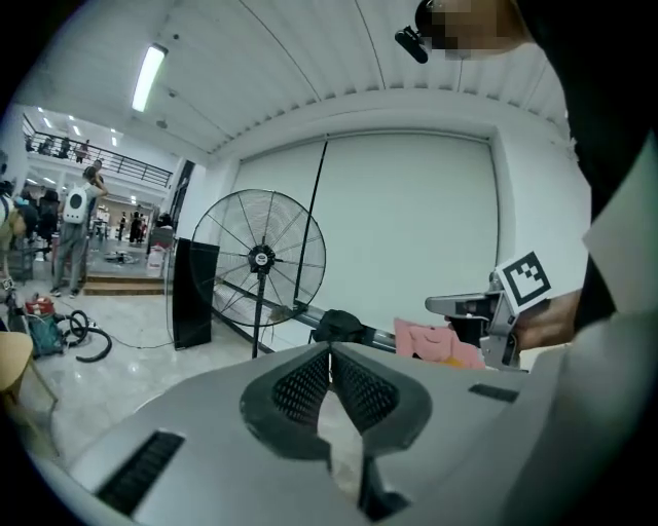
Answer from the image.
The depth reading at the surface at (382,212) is 1.3 metres.
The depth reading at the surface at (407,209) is 1.2 metres.
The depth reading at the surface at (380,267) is 1.3 metres.
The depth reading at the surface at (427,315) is 1.1 metres.
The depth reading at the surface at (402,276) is 1.2 metres.
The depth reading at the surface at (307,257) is 0.9 metres.
